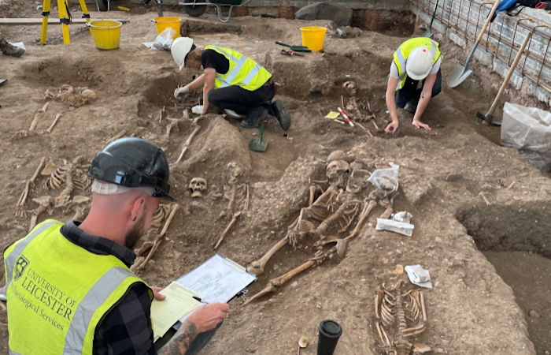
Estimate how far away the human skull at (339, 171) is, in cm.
428.9
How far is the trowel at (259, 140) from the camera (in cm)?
544.1
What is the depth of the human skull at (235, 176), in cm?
458.2
